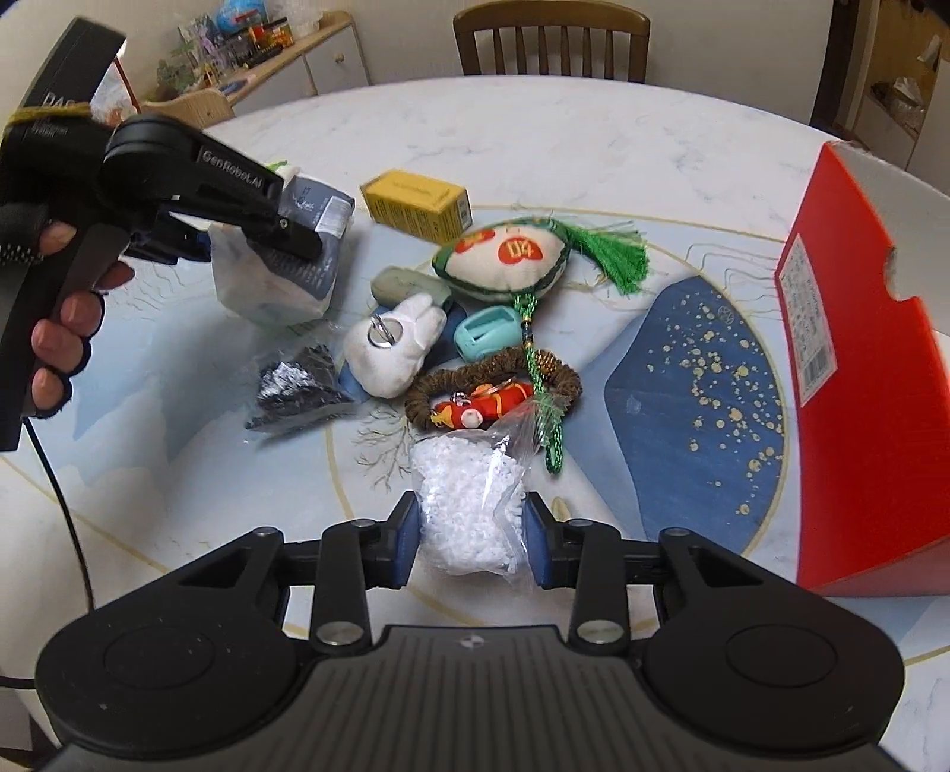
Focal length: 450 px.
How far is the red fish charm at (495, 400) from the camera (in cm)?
19.8
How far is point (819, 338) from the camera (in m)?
0.173
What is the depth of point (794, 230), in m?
0.202
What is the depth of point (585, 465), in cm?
19.7
